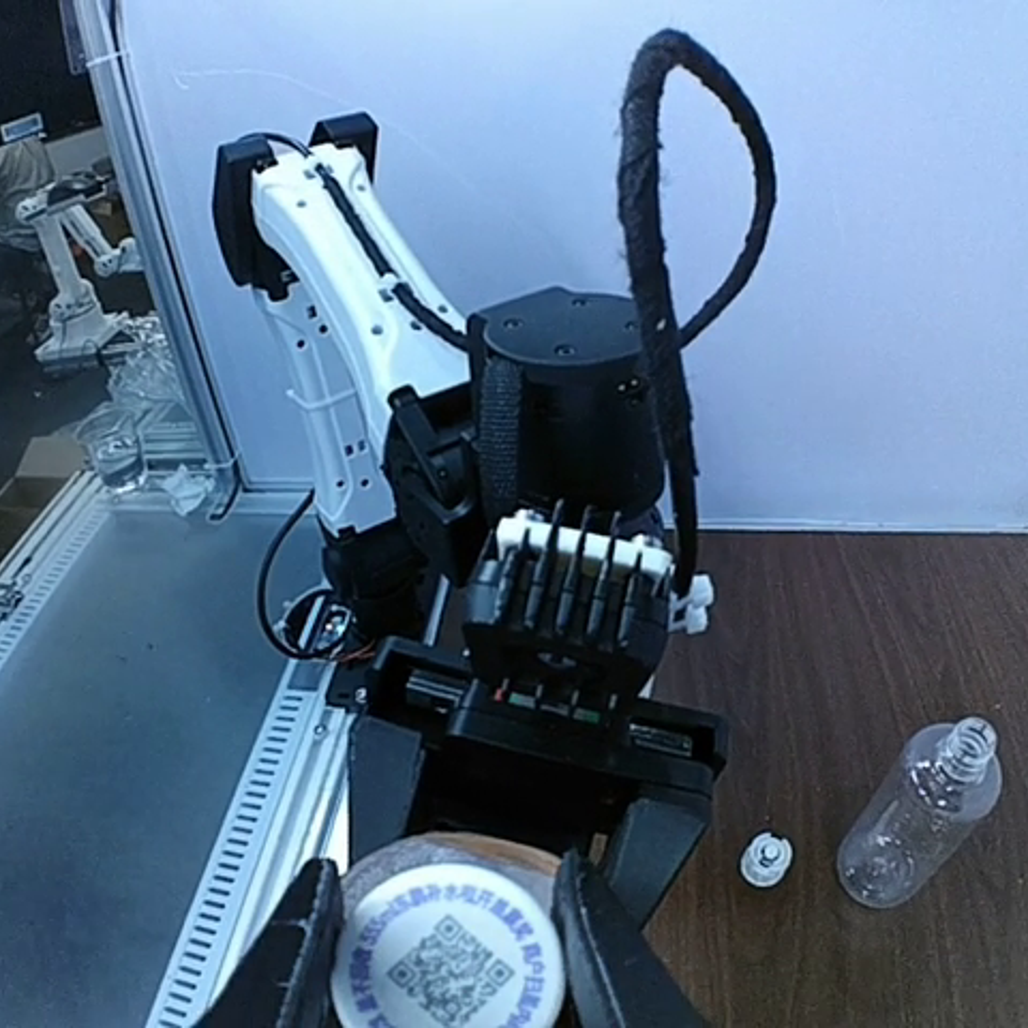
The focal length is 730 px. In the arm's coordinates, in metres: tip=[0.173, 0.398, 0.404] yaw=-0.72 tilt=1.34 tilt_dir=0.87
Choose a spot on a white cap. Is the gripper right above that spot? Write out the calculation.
White cap: at (450, 943)
Spot straight below the gripper: (446, 899)
Offset right in the picture ≈ 0.001 m
Offset up in the picture ≈ -0.011 m
Picture right, in the arm's axes = (cos(yaw), sin(yaw)) = (cos(-0.72), sin(-0.72)) = (0.752, -0.659)
Picture up, in the arm's axes = (-sin(yaw), cos(yaw)) = (0.659, 0.752)
Move = offset right × picture right + offset up × picture up = 0.001 × (0.752, -0.659) + (-0.011) × (0.659, 0.752) = (-0.006, -0.009) m
Goal = tip + move = (0.173, 0.398) + (-0.006, -0.009) = (0.167, 0.389) m
Distance to move = √((-0.006)² + (-0.009)²) = 0.011 m
Lined up (within 0.02 m)? 0.011 < 0.02, so yes
